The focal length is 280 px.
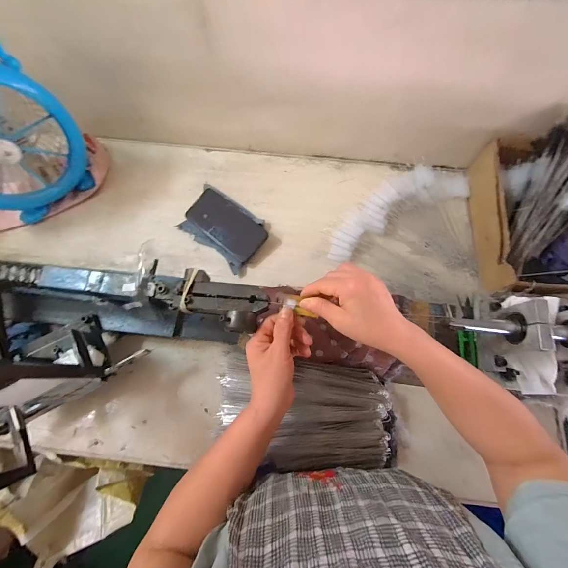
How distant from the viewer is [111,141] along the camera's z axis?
624 mm

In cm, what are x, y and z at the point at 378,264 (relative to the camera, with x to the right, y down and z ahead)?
(18.2, -3.5, 53.0)

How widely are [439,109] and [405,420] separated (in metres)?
0.552

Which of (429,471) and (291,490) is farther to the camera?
(429,471)

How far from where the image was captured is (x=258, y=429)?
0.305 m

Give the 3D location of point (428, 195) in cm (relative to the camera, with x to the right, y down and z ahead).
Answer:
(28.6, -17.4, 55.1)

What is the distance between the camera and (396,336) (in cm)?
28.4

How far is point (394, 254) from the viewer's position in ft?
1.751

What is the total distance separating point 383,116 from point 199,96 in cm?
34.6

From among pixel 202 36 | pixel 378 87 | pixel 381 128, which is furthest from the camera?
pixel 381 128

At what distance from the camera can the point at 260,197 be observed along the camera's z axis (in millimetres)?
588

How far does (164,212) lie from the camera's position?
1.896ft

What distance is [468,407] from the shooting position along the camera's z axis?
0.284 m

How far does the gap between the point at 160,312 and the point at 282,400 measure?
0.856ft

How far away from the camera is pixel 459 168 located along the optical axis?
0.571m

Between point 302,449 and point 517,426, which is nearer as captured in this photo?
point 517,426

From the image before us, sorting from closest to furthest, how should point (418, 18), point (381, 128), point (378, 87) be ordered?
point (418, 18) → point (378, 87) → point (381, 128)

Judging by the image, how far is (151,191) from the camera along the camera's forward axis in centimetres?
59.9

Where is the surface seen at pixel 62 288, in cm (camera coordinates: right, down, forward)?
(-27.9, 0.7, 36.6)

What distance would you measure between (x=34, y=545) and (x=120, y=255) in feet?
1.694

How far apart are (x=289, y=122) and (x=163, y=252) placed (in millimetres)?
355

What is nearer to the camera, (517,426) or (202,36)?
(517,426)

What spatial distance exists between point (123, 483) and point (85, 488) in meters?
0.120
